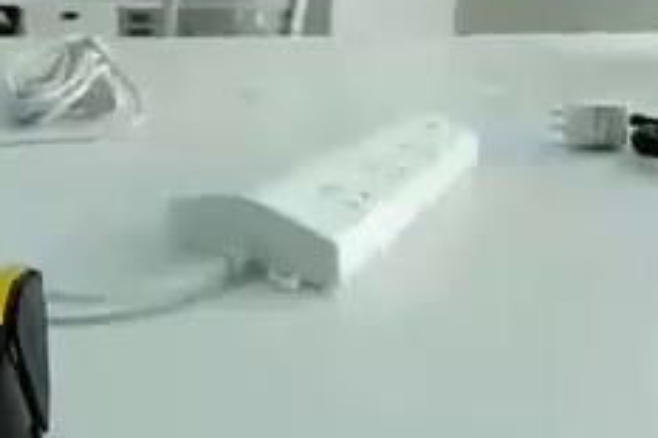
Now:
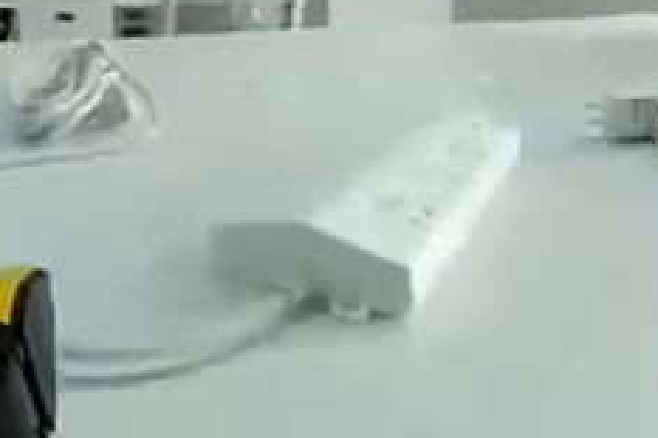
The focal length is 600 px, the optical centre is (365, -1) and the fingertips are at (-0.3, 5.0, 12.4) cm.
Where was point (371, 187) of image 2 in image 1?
[319, 174]
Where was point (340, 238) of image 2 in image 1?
[282, 214]
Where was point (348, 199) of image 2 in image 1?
[295, 182]
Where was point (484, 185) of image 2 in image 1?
[432, 179]
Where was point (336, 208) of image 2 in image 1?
[281, 189]
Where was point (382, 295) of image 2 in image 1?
[313, 267]
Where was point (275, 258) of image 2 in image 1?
[225, 230]
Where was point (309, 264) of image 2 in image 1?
[254, 236]
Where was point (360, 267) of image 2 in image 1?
[296, 240]
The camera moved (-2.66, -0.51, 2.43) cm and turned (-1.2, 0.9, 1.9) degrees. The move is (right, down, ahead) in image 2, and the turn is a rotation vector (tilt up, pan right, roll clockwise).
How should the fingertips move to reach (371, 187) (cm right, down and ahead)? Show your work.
In image 1: (319, 174)
Lens distortion: small
Without the rotation = (319, 174) rotated by (1.2, -0.9, -1.9) degrees = (315, 162)
Parallax in x = 315 - 371 = -56 px
Pixels from centre = 315 - 365 = -50 px
Depth = (focal length * move right - pixels from centre * move ahead) / parallax = (600 * (-2.66) - (-50) * 2.43) / (-56) = (-1596 - (-121.5)) / (-56) = -1474.5 / (-56) = 26.3 cm
Right of the camera: about 0.3 cm
Down from the camera: about 8.6 cm
From the fingertips = (right, down, depth) - fingertips = (0.3, 8.6, 26.3) - (-0.3, 5.0, 12.4) = (0.6, 3.6, 13.9) cm
Would the fingertips close on that exact spot? no
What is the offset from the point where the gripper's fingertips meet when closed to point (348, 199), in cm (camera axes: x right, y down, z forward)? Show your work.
In image 1: (295, 182)
Lens distortion: small
Without the rotation = (295, 182) rotated by (1.2, -0.9, -1.9) degrees = (292, 171)
Parallax in x = 292 - 348 = -56 px
Pixels from centre = 292 - 365 = -73 px
Depth = (focal length * move right - pixels from centre * move ahead) / parallax = (600 * (-2.66) - (-73) * 2.43) / (-56) = (-1596 - (-177.39)) / (-56) = -1418.61 / (-56) = 25.3 cm
Right of the camera: about -0.7 cm
Down from the camera: about 8.8 cm
From the fingertips = (right, down, depth) - fingertips = (-0.7, 8.8, 25.3) - (-0.3, 5.0, 12.4) = (-0.4, 3.8, 12.9) cm
Would the fingertips close on that exact spot? no
